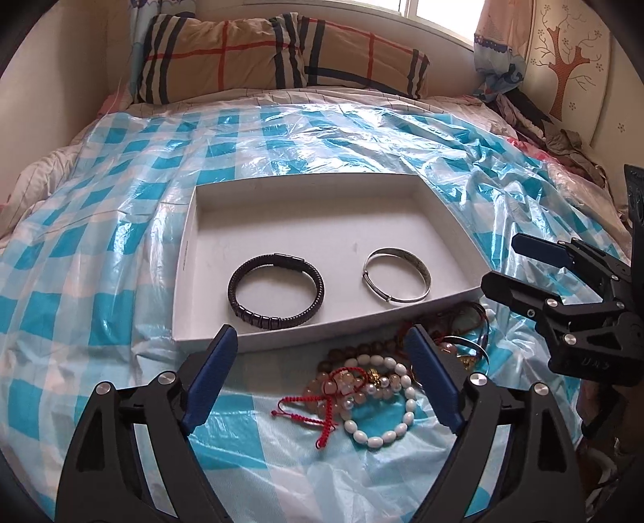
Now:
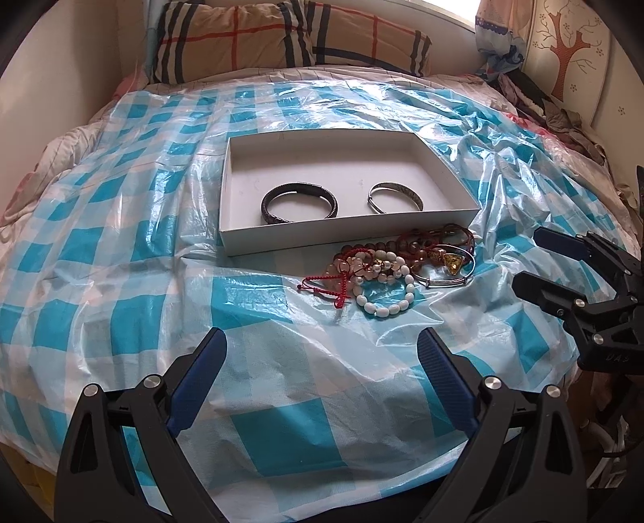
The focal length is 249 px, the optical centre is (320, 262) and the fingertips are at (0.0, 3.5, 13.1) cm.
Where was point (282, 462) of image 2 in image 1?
out of view
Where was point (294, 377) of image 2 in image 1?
out of view
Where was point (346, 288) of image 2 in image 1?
[331, 414]
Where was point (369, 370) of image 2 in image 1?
out of view
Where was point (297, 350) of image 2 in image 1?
[272, 505]
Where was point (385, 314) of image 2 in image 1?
[378, 445]
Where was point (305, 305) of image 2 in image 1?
[281, 439]
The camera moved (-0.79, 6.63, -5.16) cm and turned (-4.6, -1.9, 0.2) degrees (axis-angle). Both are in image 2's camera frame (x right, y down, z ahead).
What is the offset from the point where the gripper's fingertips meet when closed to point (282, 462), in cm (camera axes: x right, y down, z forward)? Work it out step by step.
Match in image 1: out of view, so can't triangulate
Depth by eye ≈ 11.3 cm
Right of the camera ≈ -2.3 cm
Down from the camera ≈ 12.2 cm
From the fingertips = (right, down, depth) - fingertips = (-2.3, 12.2, 11.3) - (0.0, 3.5, 13.1) = (-2.3, 8.7, -1.8) cm
If I closed now, would that point be between the fingertips? no
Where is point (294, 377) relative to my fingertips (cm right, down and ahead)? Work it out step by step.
Match in image 1: out of view, so can't triangulate
Depth by eye ≈ 13.1 cm
Right of the camera ≈ -1.5 cm
Down from the camera ≈ 6.6 cm
From the fingertips = (right, down, depth) - fingertips = (-1.5, 6.6, 13.1) - (0.0, 3.5, 13.1) = (-1.5, 3.1, 0.0) cm
If I closed now, would that point be between the fingertips? no
